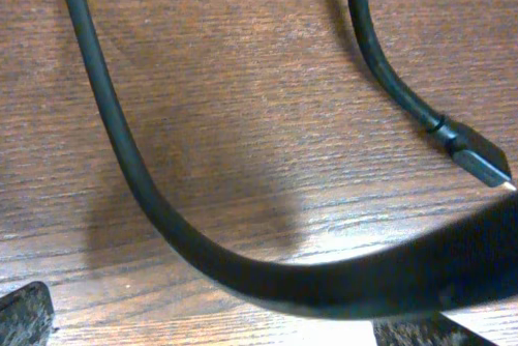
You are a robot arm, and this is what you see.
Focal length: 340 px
From the camera, how far is the plug, in cm? Digits only.
11.5
How wide do my fingers need to spread to hold the plug, in cm? Digits only.
1.3
how long is the thing, the plug
Measure in cm. Digits only.
3.2
